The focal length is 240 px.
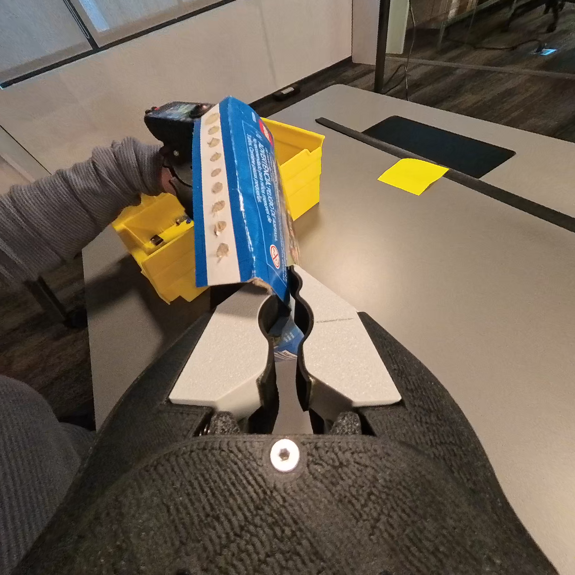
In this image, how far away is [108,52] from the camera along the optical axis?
1845 millimetres

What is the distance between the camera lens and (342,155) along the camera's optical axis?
1.561ft

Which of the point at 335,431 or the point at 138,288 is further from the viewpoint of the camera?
the point at 138,288

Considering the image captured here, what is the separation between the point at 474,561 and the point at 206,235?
0.368 ft

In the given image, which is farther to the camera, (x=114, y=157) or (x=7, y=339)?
(x=7, y=339)

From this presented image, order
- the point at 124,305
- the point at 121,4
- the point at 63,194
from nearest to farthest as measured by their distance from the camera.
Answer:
the point at 63,194 → the point at 124,305 → the point at 121,4

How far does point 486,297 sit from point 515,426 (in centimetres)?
12.5

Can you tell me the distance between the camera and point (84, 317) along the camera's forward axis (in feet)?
4.31

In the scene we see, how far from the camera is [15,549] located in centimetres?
16.7

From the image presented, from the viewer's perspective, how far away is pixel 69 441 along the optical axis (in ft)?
0.90

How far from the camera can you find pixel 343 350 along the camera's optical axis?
7.9 centimetres

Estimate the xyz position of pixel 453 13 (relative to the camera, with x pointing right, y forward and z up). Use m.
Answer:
(1.735, 2.525, 2.863)

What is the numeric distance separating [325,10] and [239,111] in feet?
11.56

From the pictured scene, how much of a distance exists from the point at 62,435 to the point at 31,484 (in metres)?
0.06

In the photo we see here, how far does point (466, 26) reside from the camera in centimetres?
266.9

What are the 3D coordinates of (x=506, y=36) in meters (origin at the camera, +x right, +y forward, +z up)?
(2.133, 2.349, 2.445)

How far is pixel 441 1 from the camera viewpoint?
2.39 m

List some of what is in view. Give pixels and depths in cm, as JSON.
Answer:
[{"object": "yellow bin", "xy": [298, 174], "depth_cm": 33.0}]
